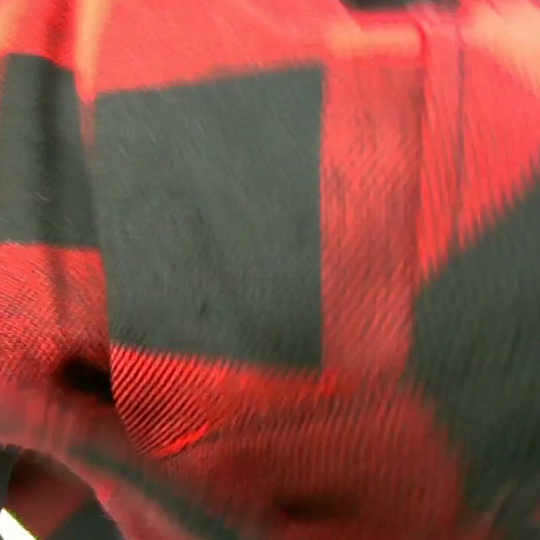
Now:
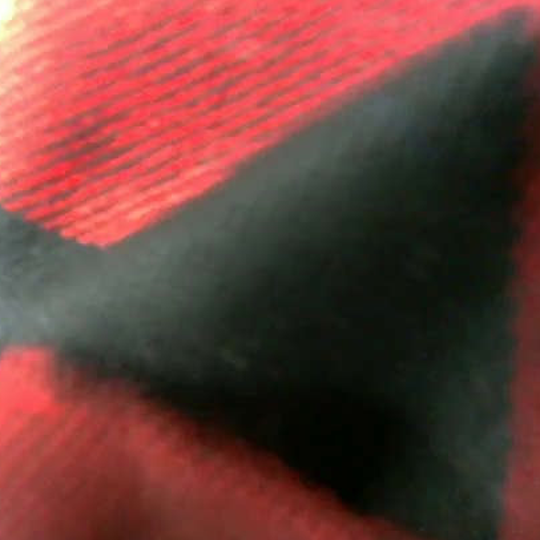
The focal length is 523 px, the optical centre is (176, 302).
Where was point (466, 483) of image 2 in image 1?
on the gripper
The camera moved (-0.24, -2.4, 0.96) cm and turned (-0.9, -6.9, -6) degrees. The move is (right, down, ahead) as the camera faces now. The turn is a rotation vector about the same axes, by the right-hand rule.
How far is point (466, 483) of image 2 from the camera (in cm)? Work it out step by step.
In image 1: it moves with the camera, so can't triangulate
Depth by eye ≈ 3.3 cm
